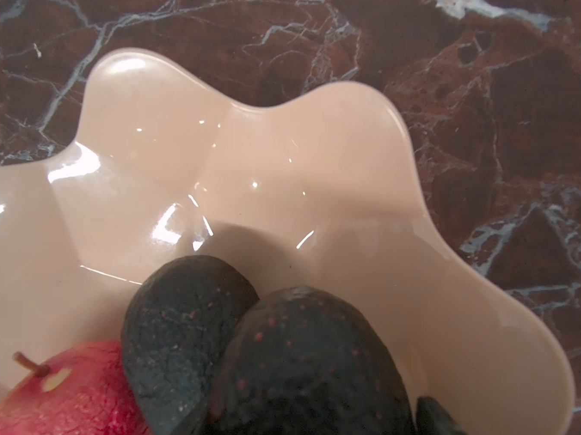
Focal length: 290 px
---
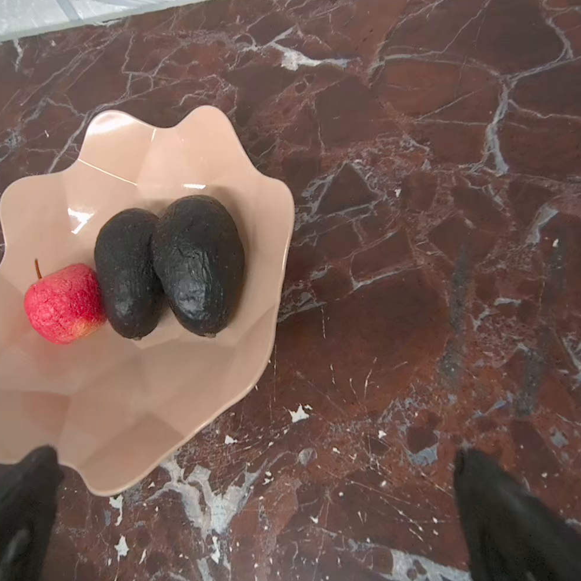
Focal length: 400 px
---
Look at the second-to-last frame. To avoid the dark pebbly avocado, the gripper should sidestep right.
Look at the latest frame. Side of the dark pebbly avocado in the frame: left.
